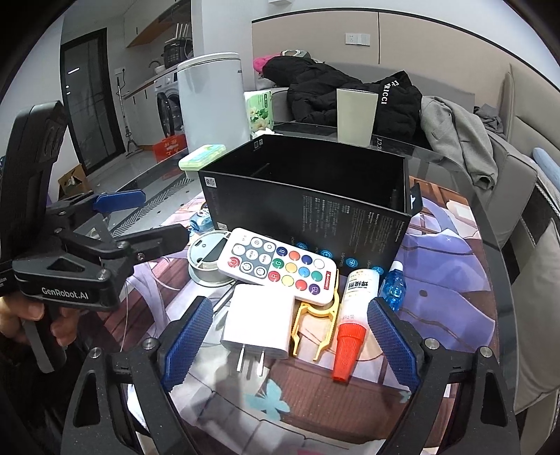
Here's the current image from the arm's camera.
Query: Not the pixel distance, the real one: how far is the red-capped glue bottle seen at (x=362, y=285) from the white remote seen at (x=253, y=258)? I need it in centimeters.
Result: 8.1 centimeters
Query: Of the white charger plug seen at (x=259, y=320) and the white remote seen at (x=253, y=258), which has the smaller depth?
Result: the white charger plug
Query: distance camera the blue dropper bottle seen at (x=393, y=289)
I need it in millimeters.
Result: 130 millimeters
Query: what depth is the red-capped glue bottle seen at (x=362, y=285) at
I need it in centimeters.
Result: 14.7 centimeters
